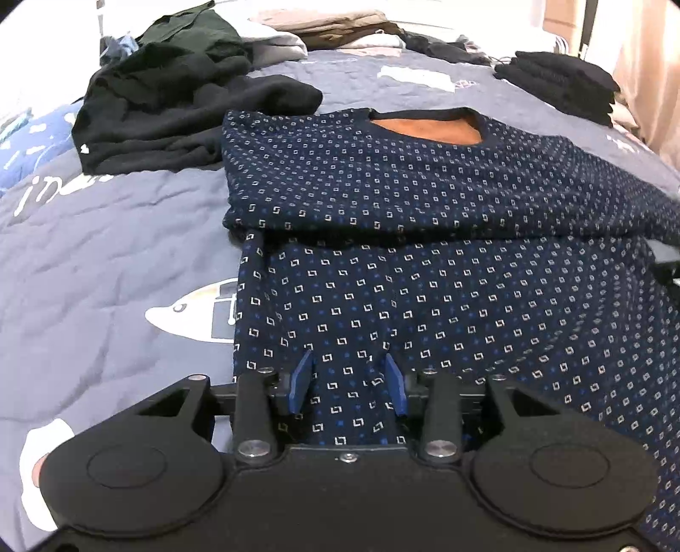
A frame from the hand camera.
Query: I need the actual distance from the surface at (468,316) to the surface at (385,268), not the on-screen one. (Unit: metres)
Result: 0.056 meters
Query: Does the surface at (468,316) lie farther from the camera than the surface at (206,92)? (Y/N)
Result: N
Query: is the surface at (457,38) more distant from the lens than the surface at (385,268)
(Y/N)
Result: Y
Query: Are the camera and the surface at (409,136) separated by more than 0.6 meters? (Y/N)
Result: N
